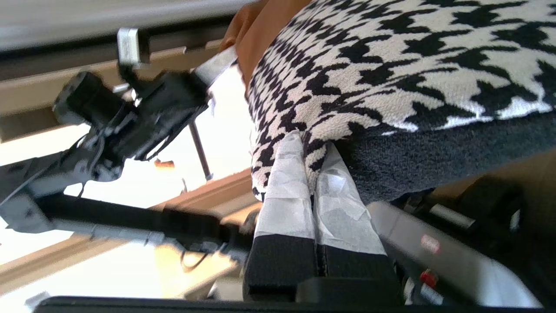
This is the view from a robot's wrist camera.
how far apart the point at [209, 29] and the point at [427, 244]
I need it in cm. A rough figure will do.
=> about 63 cm
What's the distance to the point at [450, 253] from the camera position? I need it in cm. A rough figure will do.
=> about 45 cm
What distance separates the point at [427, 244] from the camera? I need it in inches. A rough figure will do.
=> about 19 in
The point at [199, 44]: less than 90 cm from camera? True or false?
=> true
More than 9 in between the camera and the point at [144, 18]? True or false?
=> true
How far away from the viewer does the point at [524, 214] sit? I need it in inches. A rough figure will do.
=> about 21 in
